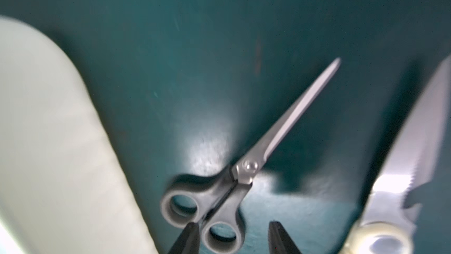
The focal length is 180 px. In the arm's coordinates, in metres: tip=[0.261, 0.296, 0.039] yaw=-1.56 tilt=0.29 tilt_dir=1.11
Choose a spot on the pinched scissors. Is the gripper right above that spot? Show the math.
Pinched scissors: at (217, 196)
Spot straight below the gripper: (241, 205)
Error right in the picture ≈ -0.017 m
Error up in the picture ≈ 0.004 m
Picture right, in the arm's axes = (cos(yaw), sin(yaw)) = (cos(-1.56), sin(-1.56)) = (0.011, -1.000)
Picture up, in the arm's axes = (-sin(yaw), cos(yaw)) = (1.000, 0.011)
Move = error right * picture right + error up * picture up = -0.017 * (0.011, -1.000) + 0.004 * (1.000, 0.011) = (0.004, 0.017) m
New position = tip + move = (0.261, 0.296) + (0.004, 0.017) = (0.265, 0.313) m
Length of the move = sqrt(0.004^2 + 0.017^2) = 0.017 m
Lined up (within 0.02 m)? 0.017 < 0.02, so yes
